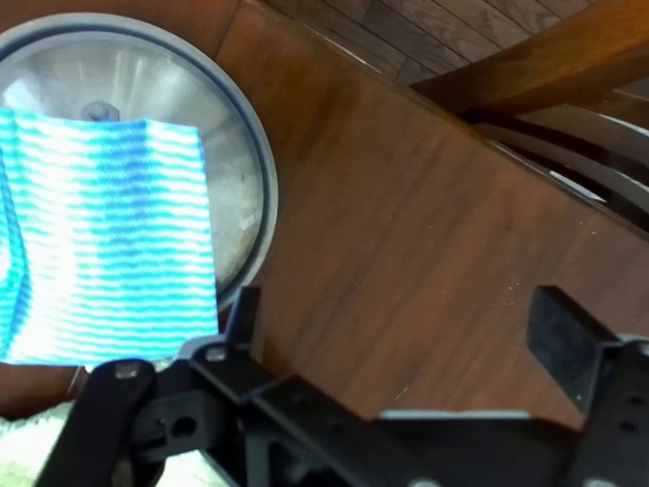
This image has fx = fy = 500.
> Tell me how far it is between the table at (409, 230) and the point at (101, 35). Report lengths in millimetres.
217mm
> Tell me the distance from the viewpoint to the point at (439, 70). Report lengths in millimetres.
1120mm
> camera to the blue towel at (98, 237) distance pls
Report lengths in millimetres.
243mm
